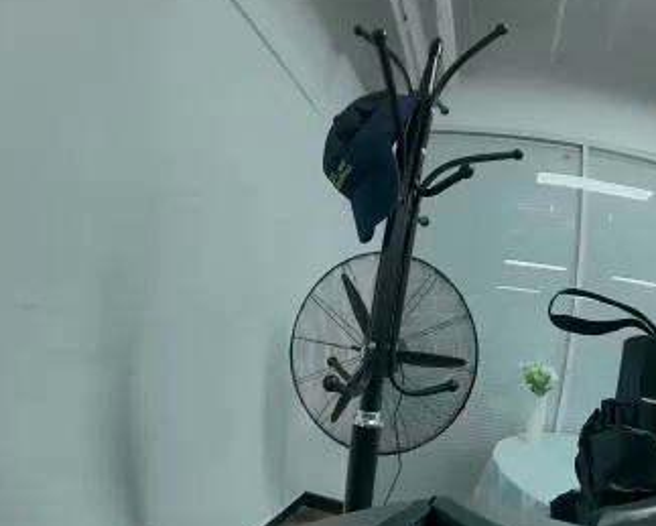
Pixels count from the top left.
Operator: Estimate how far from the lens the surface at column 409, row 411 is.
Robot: 104.2 centimetres
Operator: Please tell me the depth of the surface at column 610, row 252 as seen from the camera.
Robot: 119.6 centimetres
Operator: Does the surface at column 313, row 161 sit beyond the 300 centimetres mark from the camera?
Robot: nope
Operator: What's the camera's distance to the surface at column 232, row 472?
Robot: 114.4 centimetres
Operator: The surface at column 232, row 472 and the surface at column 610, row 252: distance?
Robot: 214.7 centimetres
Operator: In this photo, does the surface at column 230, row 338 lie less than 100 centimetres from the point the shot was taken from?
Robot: nope
